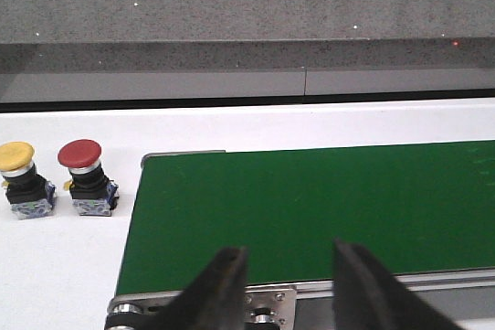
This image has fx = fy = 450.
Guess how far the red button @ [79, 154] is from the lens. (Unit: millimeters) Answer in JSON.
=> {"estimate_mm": 422}
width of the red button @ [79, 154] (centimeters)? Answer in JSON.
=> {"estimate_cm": 3.8}
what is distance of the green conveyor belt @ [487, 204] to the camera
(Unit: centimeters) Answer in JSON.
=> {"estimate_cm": 38.8}
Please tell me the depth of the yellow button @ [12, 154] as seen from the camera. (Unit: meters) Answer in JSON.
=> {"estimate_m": 0.418}
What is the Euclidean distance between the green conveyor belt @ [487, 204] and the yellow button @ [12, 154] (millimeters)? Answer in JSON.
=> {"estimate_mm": 430}
